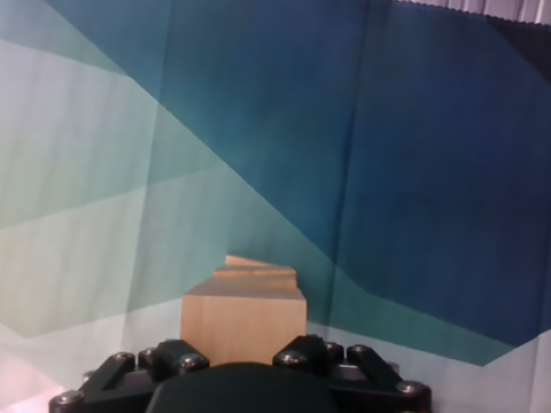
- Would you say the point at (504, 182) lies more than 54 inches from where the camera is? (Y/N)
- N
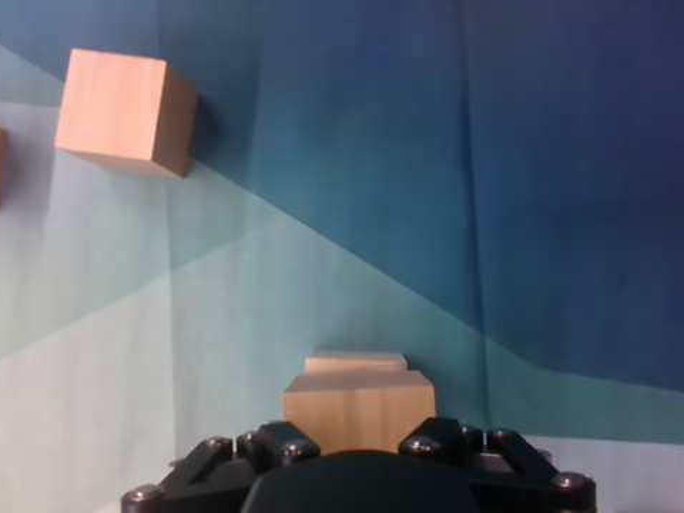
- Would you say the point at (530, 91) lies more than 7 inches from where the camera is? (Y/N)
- Y
